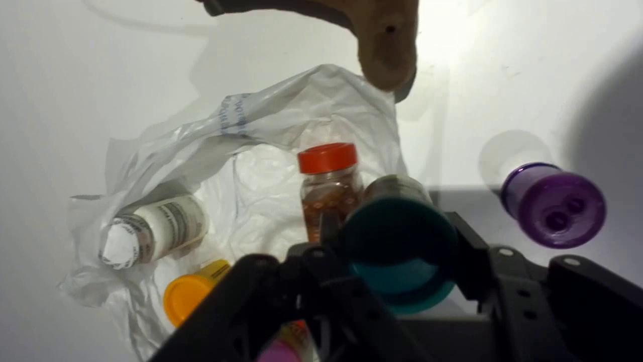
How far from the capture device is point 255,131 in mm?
273

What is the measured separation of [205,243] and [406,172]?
0.631 feet

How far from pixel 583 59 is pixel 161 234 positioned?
1.054ft

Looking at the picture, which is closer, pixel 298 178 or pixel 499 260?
pixel 499 260

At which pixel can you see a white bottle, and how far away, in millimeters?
(176, 221), 296 millimeters

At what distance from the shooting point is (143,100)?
336mm

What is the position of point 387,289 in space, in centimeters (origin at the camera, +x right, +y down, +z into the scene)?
(2.6, 4.4, 15.2)

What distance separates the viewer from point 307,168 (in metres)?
0.26

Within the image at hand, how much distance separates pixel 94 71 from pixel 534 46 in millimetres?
369

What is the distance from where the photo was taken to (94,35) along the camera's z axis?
338 mm

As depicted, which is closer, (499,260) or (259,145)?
(499,260)

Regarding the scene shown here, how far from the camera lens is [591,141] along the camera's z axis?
25.2cm

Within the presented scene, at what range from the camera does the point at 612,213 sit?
0.26 meters

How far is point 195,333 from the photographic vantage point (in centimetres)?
8.7

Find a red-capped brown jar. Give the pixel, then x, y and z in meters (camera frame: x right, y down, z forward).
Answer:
[329,176], at (0.004, -0.005, 0.261)

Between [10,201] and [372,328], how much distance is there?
1.585ft

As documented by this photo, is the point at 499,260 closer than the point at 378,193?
Yes

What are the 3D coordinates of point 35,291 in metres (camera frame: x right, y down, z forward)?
(-0.332, 0.126, 0.426)

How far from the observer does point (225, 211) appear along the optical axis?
0.32m
